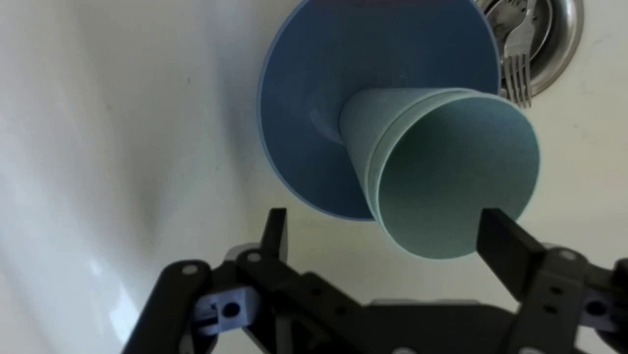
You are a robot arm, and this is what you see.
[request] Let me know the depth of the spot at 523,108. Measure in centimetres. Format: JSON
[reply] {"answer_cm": 34}
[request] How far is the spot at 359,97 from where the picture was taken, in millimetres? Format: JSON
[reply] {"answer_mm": 280}
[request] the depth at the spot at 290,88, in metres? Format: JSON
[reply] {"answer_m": 0.28}
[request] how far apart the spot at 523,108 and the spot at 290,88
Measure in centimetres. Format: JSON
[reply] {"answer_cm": 23}
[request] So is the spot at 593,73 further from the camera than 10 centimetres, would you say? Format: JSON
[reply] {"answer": true}
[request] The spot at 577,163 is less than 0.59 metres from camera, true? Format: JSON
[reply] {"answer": true}
